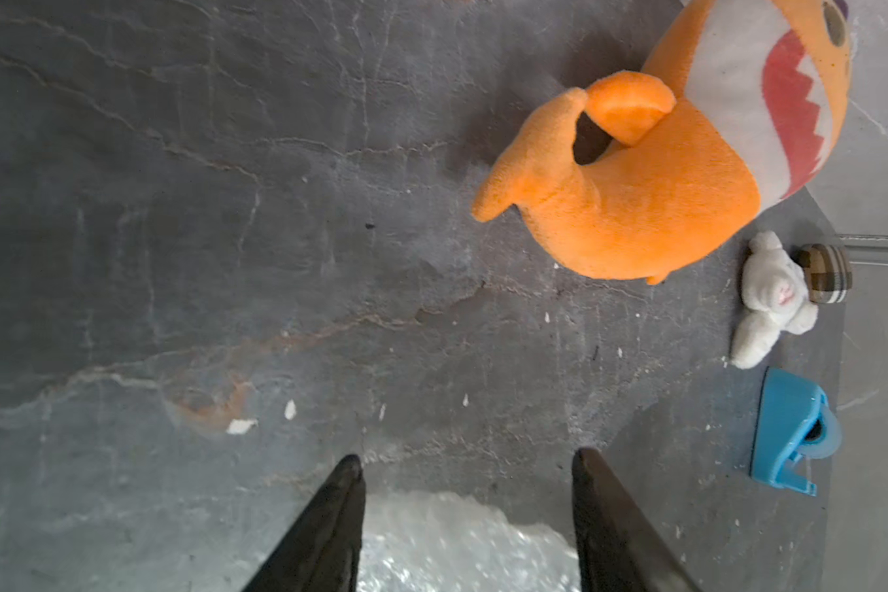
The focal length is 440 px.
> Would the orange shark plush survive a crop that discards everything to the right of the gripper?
no
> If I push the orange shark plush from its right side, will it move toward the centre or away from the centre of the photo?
toward the centre
